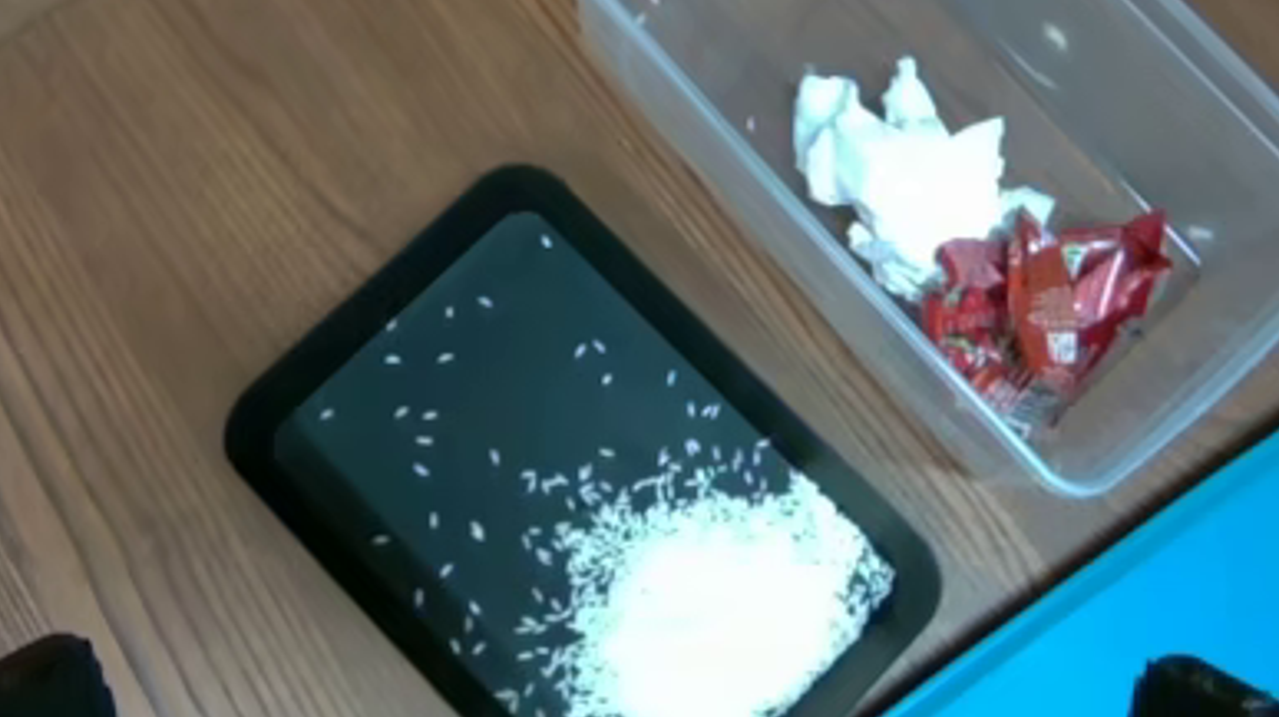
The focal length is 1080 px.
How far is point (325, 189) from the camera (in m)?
0.52
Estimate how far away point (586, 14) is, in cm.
48.6
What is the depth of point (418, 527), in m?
0.48
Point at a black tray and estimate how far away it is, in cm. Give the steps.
Position in the image: (322, 460)
Endpoints: (428, 671), (752, 374)
Size in pixels = √((752 - 428)² + (671 - 374)²) = 440 px
True size ≈ 19.6 cm
Depth = focal length × true size / size in pixels = 1080 × 19.6 / 440 = 48.1 cm
